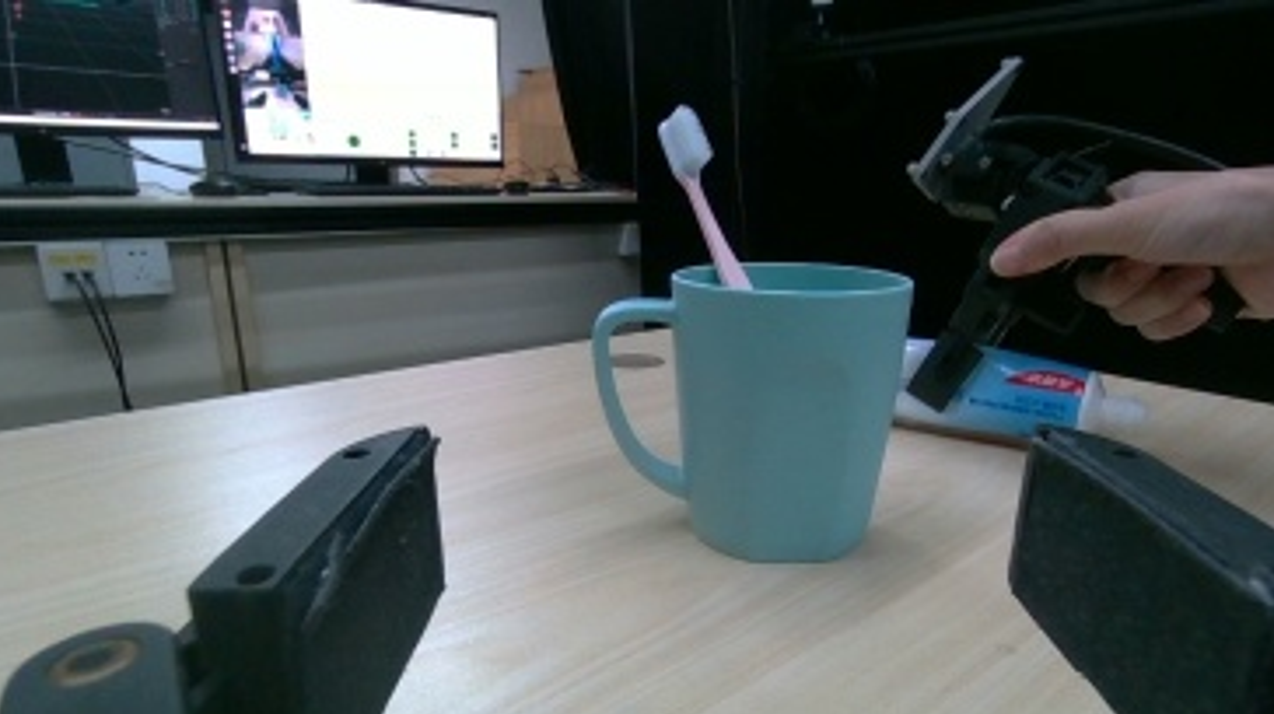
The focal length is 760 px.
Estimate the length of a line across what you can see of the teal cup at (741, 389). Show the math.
Actual size ≈ 12.0 cm
Opposite edges: (720, 548), (759, 264)
Size in the image = √((759 - 720)² + (548 - 264)²) = 287 px
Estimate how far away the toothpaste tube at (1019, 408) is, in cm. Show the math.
Actual size ≈ 4.3 cm
Opposite edges: (1015, 443), (1027, 359)
Size in the image = √((1027 - 1015)² + (443 - 359)²) = 85 px
Depth = focal length · actual size / size in the image = 760 · 4.3 / 85 = 38.4 cm
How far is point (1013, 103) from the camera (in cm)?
120.5
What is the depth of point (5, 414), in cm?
114.7
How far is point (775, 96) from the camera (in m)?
1.570
